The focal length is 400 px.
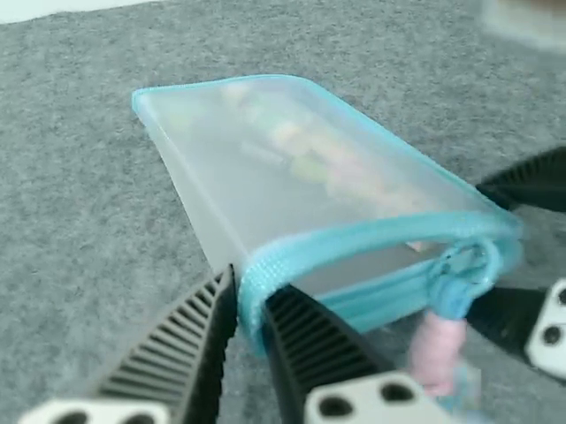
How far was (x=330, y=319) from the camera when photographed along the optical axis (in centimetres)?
9.8

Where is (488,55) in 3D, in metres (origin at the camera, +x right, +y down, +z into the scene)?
(0.161, -0.123, 0.312)

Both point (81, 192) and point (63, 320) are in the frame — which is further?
point (81, 192)

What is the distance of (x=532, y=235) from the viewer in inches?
8.92

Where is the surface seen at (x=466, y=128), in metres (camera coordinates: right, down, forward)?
(0.125, -0.057, 0.272)

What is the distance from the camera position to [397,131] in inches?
10.75

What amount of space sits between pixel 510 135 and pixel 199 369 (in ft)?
0.86

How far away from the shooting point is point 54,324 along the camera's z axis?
20.9 cm

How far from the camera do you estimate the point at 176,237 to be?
23.3 cm

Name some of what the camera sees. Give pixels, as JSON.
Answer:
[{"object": "pouch", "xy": [283, 186]}]

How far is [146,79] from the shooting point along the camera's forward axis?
312 millimetres

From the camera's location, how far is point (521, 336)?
121mm

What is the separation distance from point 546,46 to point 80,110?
0.36 m

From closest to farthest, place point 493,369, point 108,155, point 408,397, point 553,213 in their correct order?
point 408,397 → point 493,369 → point 553,213 → point 108,155

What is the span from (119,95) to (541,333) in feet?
0.98

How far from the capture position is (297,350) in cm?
8.9

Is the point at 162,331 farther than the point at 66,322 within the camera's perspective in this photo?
No

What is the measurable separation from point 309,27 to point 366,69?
0.230ft
